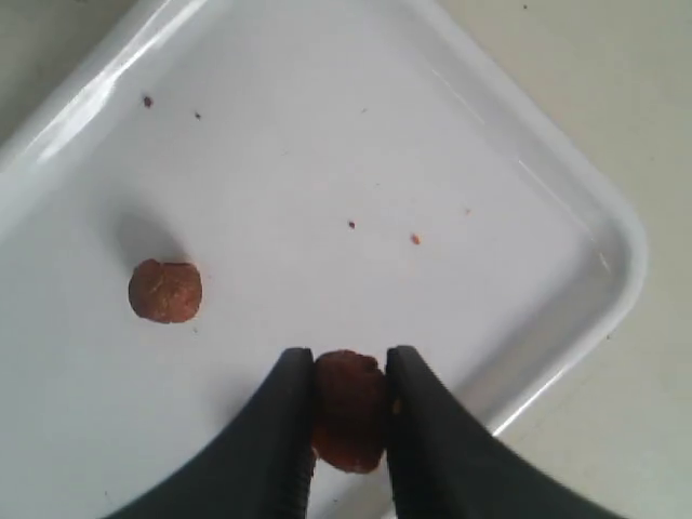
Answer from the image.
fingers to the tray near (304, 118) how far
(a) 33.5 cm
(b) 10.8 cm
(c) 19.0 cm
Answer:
b
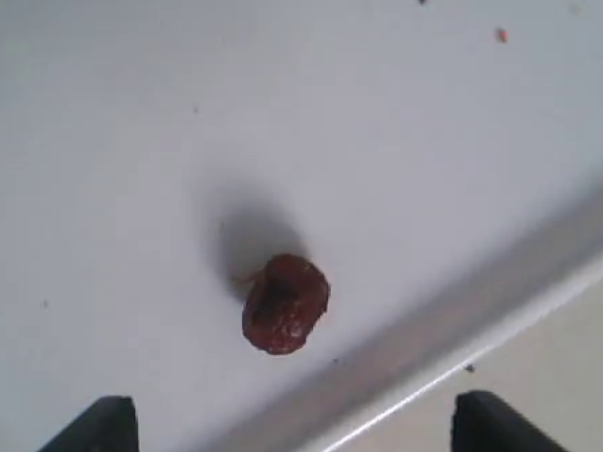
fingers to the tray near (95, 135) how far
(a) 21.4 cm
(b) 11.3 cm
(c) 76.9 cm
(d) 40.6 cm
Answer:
b
